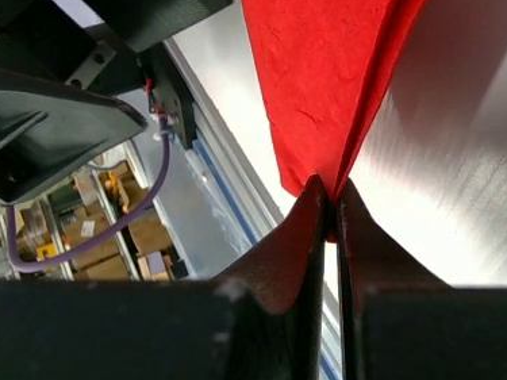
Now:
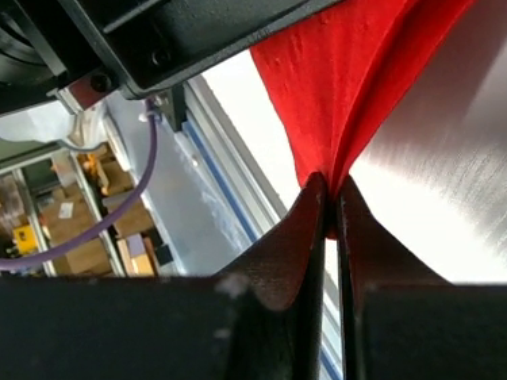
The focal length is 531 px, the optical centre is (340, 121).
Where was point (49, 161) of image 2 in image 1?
[72, 181]
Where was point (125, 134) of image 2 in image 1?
[142, 154]
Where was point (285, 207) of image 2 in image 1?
[285, 214]
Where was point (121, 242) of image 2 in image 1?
[141, 260]
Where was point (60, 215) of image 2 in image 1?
[82, 233]
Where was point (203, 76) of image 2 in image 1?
[210, 96]
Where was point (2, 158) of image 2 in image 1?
hidden
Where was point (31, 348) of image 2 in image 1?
on the gripper
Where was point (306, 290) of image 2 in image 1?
on the gripper
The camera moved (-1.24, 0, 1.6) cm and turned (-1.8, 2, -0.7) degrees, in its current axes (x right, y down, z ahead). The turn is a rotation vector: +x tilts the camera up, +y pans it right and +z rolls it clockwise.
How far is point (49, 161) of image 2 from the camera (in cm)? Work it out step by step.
Match in image 1: (72, 181)
Lens distortion: small
Corrected for the turn = (72, 181) rotated by (1.8, -2, 0.7) degrees = (49, 162)
Shift in y = 162 - 161 = 1 px, too small to triangulate
Depth by eye ~ 412.6 cm
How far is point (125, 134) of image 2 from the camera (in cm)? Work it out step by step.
Match in image 1: (142, 154)
Lens distortion: small
Corrected for the turn = (142, 154) rotated by (1.8, -2, 0.7) degrees = (121, 135)
Shift in x = 121 - 125 = -4 px, too small to triangulate
Depth by eye ~ 79.2 cm
